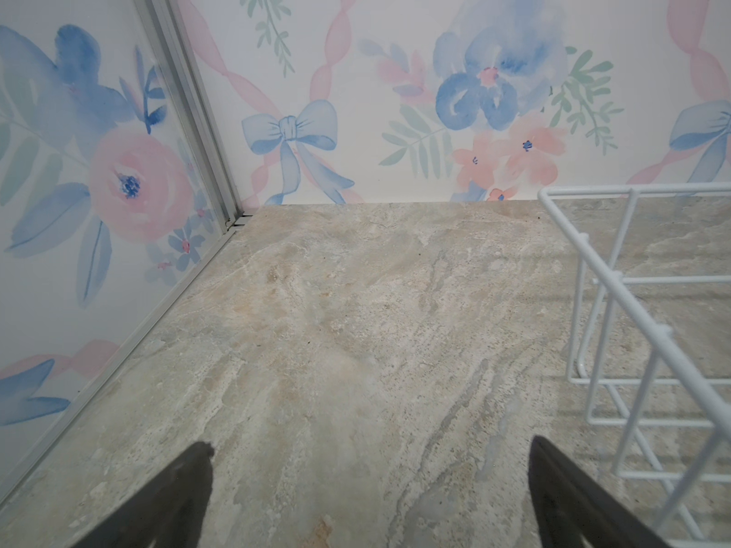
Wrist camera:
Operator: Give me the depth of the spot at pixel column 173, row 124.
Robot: 41.1 cm
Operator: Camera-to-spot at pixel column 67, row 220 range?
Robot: 28.6 cm
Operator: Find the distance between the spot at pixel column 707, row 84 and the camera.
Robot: 36.4 cm
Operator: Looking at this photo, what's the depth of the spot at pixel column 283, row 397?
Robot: 21.8 cm
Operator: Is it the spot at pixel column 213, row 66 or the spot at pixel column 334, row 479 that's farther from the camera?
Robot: The spot at pixel column 213, row 66
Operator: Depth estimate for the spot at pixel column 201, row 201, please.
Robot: 46.3 cm
